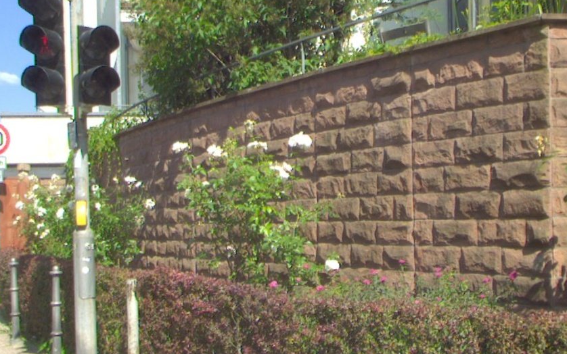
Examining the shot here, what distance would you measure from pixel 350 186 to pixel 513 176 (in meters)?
1.40

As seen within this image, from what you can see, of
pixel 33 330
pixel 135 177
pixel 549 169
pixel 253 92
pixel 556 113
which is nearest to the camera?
pixel 549 169

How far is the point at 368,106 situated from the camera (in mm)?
5195

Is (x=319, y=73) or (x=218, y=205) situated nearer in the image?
(x=218, y=205)

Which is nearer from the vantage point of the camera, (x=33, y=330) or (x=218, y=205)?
(x=218, y=205)

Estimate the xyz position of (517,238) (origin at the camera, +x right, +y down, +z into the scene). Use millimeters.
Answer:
(1515, 381, 4292)

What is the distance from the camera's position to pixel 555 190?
4.17m

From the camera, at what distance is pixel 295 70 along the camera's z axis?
6.62 meters

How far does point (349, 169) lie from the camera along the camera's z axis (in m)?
5.34

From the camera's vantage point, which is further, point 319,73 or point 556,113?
point 319,73

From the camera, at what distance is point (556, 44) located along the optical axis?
13.8 feet

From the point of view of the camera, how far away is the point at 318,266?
218 inches

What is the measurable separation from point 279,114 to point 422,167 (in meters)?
1.65

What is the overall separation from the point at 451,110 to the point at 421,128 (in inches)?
10.2

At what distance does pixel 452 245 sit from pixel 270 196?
134cm

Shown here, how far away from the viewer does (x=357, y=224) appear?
5302 mm

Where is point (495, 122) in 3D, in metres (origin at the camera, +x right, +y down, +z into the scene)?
(1.40, -0.34, 4.44)

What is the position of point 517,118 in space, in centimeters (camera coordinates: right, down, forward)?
(151, -36, 435)

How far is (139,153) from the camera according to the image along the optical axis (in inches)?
335

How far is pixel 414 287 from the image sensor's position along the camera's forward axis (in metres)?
4.81

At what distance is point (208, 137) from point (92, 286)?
238 centimetres

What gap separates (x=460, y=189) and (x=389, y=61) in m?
1.13

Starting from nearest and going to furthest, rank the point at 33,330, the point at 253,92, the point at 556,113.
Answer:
the point at 556,113 < the point at 253,92 < the point at 33,330
